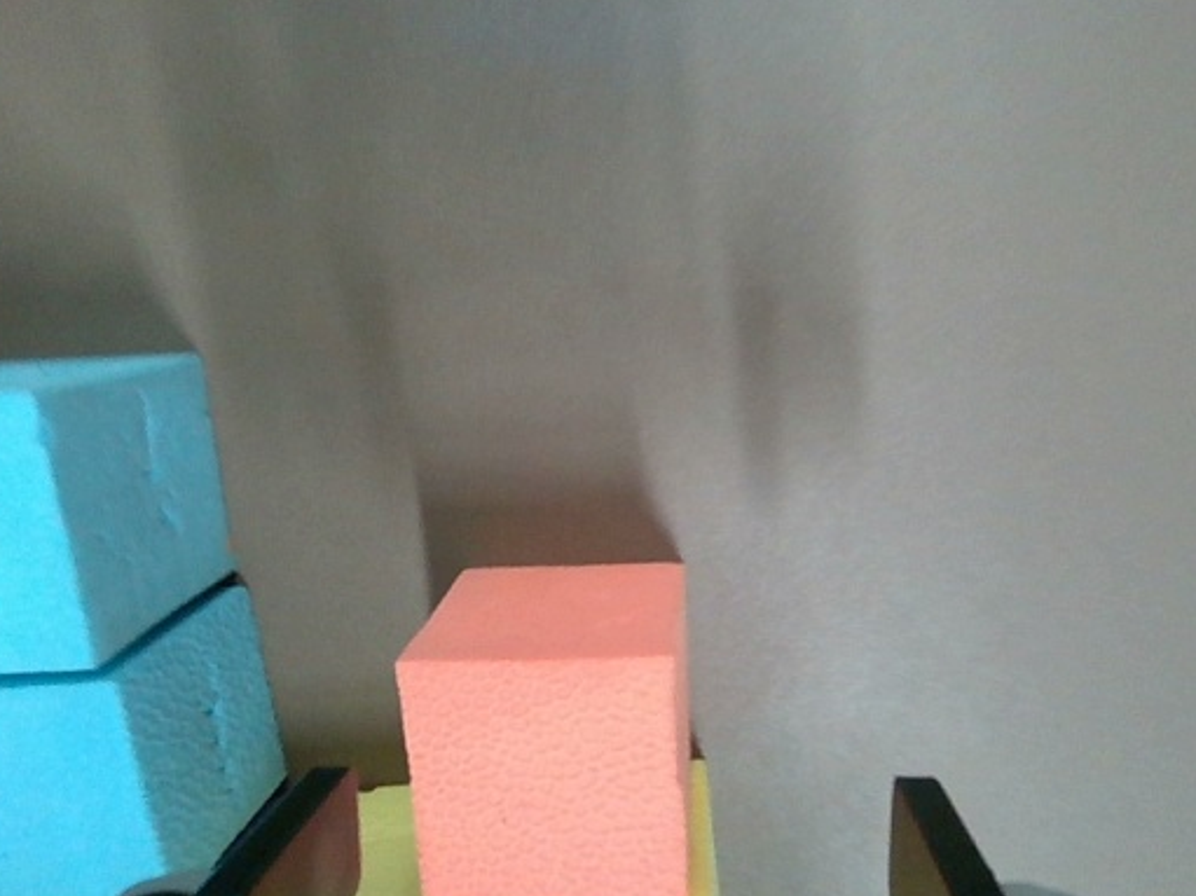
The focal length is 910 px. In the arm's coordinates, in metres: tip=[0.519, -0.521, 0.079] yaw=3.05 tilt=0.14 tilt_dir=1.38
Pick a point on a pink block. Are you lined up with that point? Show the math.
Pink block: pixel (544, 679)
Where the gripper would land: (633, 768)
Gap right in the image ≈ -0.017 m
Gap up in the image ≈ 0.020 m
Image right, in the arm's axes = (cos(yaw), sin(yaw)) = (cos(3.05), sin(3.05)) = (-0.996, 0.091)
Image up, in the arm's axes = (-sin(yaw), cos(yaw)) = (-0.091, -0.996)
Move = gap right * image right + gap up * image up = -0.017 * (-0.996, 0.091) + 0.020 * (-0.091, -0.996) = (0.015, -0.021) m
Target = tip + move = (0.519, -0.521) + (0.015, -0.021) = (0.534, -0.542) m
Distance to move = sqrt(0.015^2 + (-0.021)^2) = 0.026 m
Lined up (within 0.02 m)? 0.026 >= 0.02, so no
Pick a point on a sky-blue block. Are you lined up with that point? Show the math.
Sky-blue block: pixel (76, 494)
Where the gripper would land: (633, 768)
Gap right in the image ≈ -0.113 m
Gap up in the image ≈ 0.055 m
Image right, in the arm's axes = (cos(yaw), sin(yaw)) = (cos(3.05), sin(3.05)) = (-0.996, 0.091)
Image up, in the arm's axes = (-sin(yaw), cos(yaw)) = (-0.091, -0.996)
Move = gap right * image right + gap up * image up = -0.113 * (-0.996, 0.091) + 0.055 * (-0.091, -0.996) = (0.108, -0.065) m
Target = tip + move = (0.519, -0.521) + (0.108, -0.065) = (0.627, -0.586) m
Distance to move = sqrt(0.108^2 + (-0.065)^2) = 0.126 m
Lined up (within 0.02 m)? 0.126 >= 0.02, so no
